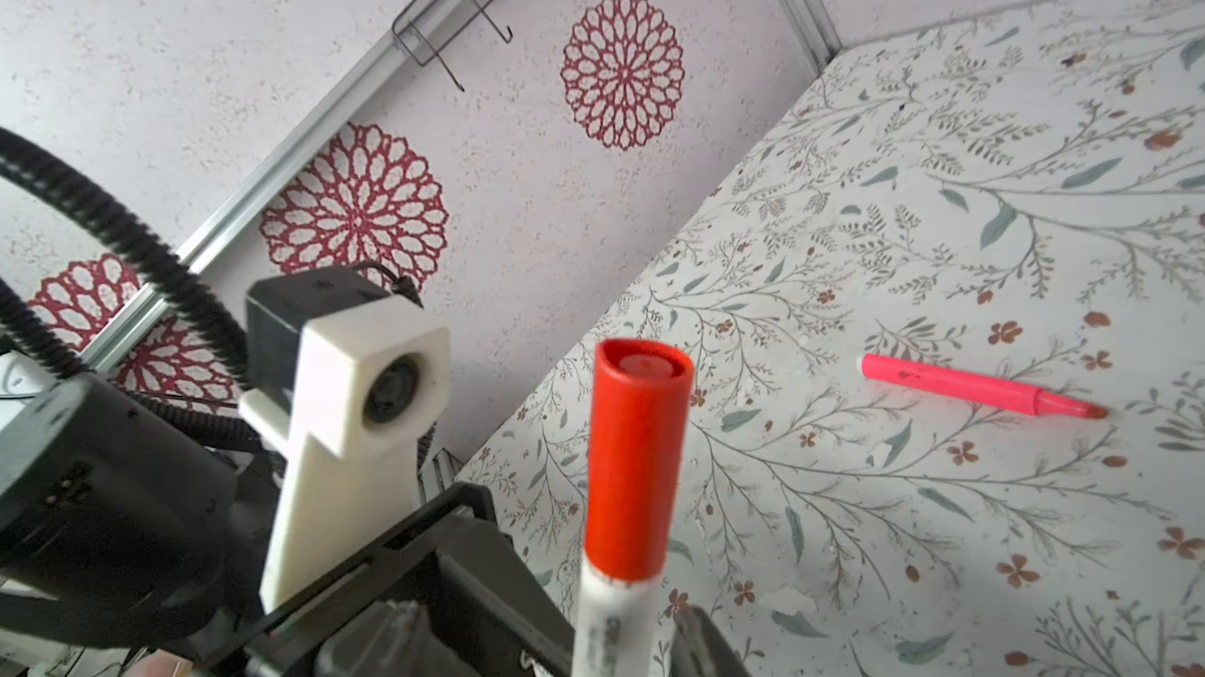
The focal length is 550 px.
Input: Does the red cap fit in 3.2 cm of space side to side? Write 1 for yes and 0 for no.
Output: 1
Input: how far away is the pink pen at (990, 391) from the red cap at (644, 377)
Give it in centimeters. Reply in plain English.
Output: 30.5 cm
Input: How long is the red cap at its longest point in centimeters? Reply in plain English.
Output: Roughly 4.0 cm.
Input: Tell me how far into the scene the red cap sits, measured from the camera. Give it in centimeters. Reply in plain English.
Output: That's 8.4 cm.
